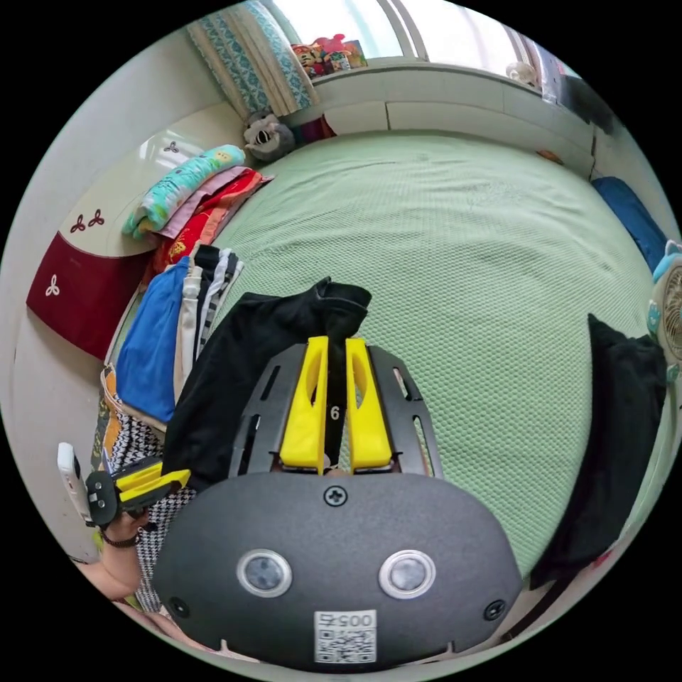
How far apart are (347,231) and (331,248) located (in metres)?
0.051

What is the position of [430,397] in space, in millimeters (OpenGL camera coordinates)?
(96, -55, -202)

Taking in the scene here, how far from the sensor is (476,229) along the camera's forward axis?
0.866 ft

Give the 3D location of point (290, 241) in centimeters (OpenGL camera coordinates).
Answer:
(-10.7, 21.3, -36.3)

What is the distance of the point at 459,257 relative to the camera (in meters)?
0.253

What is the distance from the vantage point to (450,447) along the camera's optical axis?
0.579 feet

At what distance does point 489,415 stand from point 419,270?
0.209m

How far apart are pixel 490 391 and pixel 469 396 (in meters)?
0.026

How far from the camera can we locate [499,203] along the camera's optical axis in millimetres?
288

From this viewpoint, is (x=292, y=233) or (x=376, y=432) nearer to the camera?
(x=376, y=432)

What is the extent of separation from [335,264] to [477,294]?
0.712 ft

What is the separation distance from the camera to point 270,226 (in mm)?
436

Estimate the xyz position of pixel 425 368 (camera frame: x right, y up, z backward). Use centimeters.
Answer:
(9.4, -2.4, -21.5)

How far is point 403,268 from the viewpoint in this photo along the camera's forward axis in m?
0.270

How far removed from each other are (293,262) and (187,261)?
0.198m

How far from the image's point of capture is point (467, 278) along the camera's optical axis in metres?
0.239

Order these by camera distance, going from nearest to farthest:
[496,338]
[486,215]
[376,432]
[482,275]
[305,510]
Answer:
[305,510]
[376,432]
[496,338]
[482,275]
[486,215]

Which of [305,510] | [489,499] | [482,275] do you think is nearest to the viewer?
[305,510]

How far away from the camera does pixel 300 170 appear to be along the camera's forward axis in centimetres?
60.3

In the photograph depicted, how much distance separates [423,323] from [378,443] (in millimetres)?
201

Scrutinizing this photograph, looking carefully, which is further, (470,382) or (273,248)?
(273,248)

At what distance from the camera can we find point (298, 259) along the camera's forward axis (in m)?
0.338

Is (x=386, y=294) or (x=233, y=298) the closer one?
(x=386, y=294)
